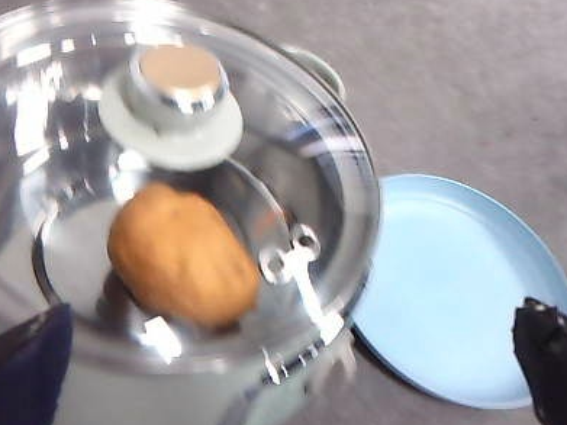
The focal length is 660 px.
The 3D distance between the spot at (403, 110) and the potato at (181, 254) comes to 36 cm.
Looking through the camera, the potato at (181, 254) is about 36 cm away.
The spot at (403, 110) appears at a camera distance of 64 cm.
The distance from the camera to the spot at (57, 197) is 42 cm.
